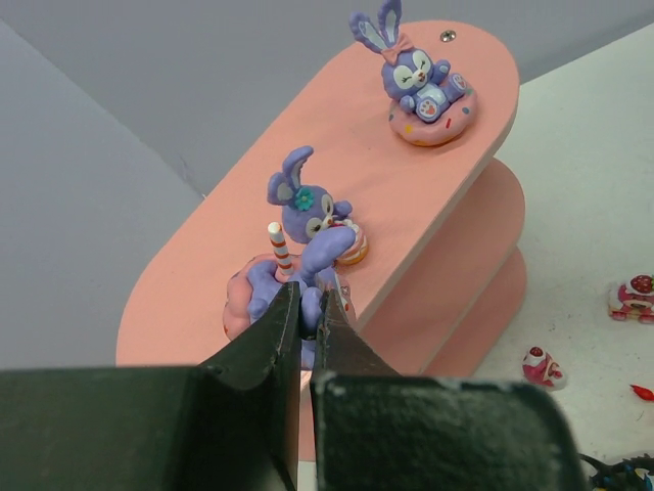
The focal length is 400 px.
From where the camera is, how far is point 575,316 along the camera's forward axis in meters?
0.515

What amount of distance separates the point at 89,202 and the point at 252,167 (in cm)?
34.3

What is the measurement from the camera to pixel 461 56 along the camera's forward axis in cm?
31.4

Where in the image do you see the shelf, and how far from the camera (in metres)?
[450,194], 0.264 metres

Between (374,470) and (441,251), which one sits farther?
(441,251)

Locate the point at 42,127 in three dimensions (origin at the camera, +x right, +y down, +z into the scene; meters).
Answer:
(-0.374, -0.162, 0.526)

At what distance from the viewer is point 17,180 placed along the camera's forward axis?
46.6cm

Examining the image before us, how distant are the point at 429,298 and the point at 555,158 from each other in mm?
400

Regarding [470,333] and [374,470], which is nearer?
[374,470]

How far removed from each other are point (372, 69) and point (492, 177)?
18.9cm

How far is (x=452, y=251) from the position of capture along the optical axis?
1.372 ft

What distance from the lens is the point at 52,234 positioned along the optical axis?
1.587 ft

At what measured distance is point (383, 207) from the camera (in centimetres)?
27.8

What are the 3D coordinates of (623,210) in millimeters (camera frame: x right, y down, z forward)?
(416, -56, 553)

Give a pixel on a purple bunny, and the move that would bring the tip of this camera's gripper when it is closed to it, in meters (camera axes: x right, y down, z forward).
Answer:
(312, 220), offset (-0.002, -0.034, 0.082)

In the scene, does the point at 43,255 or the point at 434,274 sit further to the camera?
the point at 43,255

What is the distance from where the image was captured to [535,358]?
45.8cm

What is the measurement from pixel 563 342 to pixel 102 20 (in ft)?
2.479

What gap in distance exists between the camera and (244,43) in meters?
0.613
